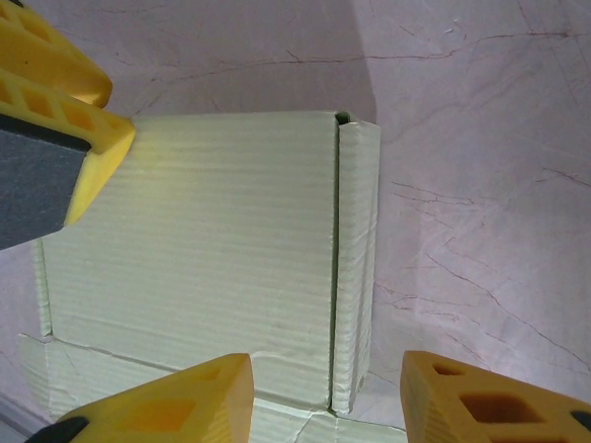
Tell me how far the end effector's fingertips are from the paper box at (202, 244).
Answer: 7.5 cm.
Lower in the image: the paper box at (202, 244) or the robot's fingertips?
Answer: The robot's fingertips.
